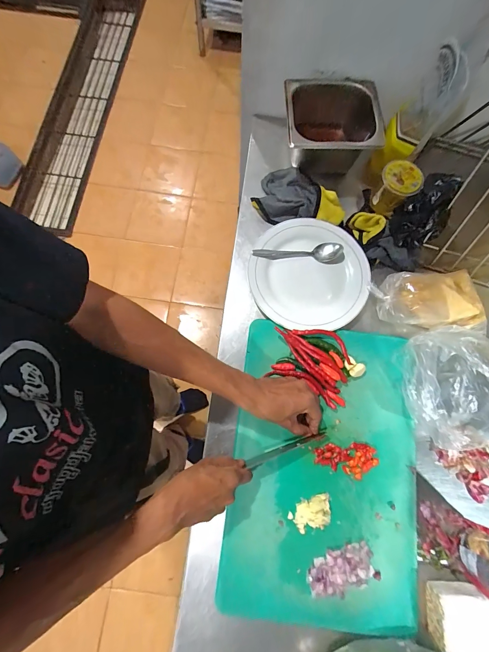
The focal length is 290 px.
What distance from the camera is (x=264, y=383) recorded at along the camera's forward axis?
430 millimetres

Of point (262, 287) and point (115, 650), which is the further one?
point (115, 650)

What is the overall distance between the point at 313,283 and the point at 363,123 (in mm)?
341

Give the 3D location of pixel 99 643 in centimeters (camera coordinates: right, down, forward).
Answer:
(-53.9, 118.3, 109.5)

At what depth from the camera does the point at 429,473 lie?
0.487m

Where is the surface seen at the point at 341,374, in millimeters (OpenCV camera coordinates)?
(161, 80, 486)

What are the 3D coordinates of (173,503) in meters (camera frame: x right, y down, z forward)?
(-0.083, 0.209, 0.346)

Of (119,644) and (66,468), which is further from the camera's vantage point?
(119,644)

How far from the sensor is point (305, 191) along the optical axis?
0.582m

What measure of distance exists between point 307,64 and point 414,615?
917mm

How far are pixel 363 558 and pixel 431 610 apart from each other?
0.389 ft

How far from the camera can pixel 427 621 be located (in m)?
0.430

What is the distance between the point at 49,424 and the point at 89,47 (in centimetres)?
256.0

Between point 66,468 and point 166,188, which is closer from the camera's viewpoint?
point 66,468

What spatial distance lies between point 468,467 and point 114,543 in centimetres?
52.6

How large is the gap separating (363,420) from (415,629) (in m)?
0.293

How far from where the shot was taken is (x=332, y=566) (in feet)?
1.423

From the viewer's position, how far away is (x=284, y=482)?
1.534 ft

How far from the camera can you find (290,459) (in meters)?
0.475

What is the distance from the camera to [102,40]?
5.992 ft

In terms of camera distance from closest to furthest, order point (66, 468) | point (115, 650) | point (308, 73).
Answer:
point (66, 468) < point (308, 73) < point (115, 650)

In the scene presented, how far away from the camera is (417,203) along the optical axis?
50.3 cm

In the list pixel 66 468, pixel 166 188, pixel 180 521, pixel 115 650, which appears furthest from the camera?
pixel 166 188
